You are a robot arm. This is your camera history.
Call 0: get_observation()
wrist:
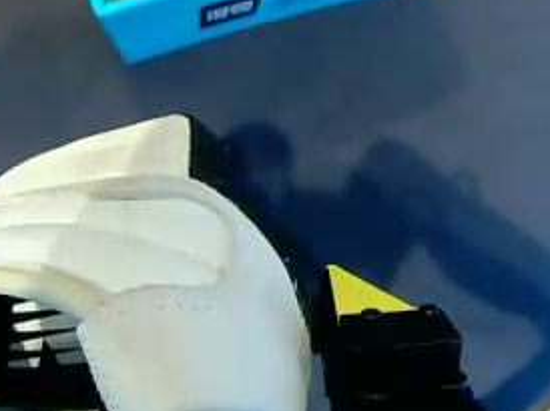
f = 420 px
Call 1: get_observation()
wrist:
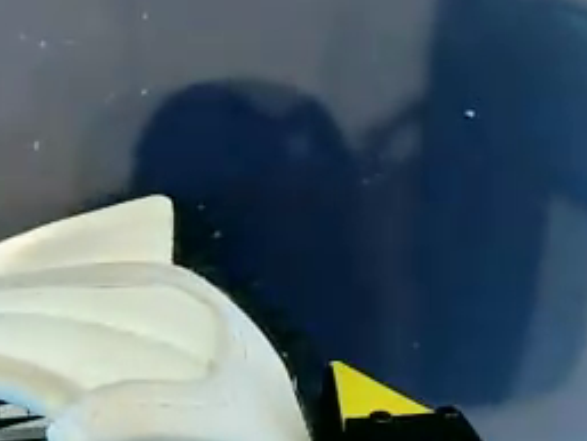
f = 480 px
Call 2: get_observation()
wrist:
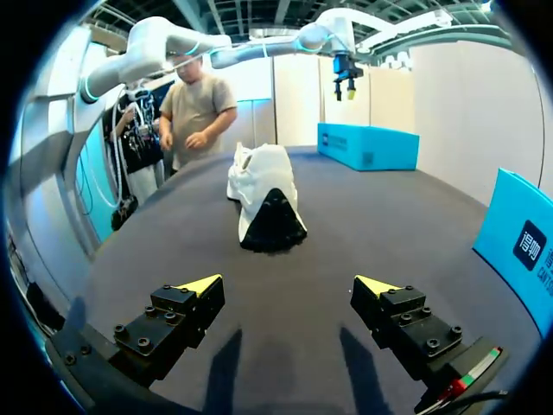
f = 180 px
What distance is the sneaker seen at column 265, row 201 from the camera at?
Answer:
Depth: 0.193 m.
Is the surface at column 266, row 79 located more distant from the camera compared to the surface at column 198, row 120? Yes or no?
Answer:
Yes.
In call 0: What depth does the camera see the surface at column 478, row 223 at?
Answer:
0.477 m or so.
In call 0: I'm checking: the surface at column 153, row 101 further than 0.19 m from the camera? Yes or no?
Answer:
Yes.
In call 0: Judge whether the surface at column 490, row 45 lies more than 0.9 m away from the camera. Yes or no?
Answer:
No.
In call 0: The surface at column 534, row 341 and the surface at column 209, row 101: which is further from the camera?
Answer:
The surface at column 534, row 341 sits farther back.
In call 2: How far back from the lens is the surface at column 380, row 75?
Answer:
Its depth is about 1.751 m.
